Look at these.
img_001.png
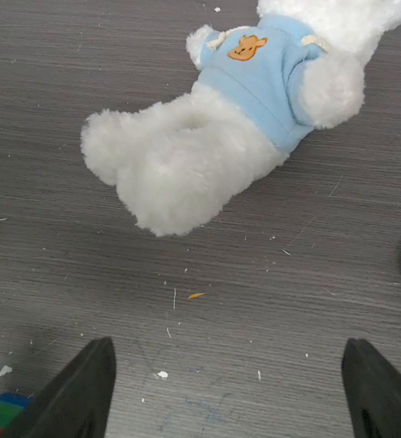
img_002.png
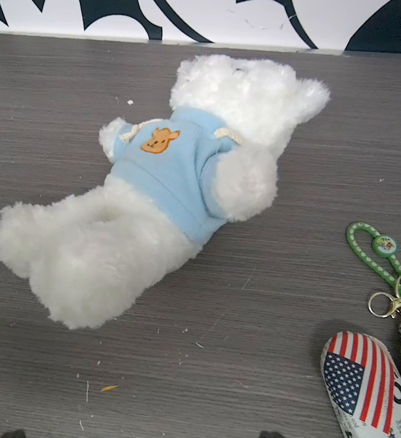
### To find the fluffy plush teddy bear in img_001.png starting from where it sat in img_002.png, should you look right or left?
Right

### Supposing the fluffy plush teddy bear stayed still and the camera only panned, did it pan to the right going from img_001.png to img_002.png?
Yes

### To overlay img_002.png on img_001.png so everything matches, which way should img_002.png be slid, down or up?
Up

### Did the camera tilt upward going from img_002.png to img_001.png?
No

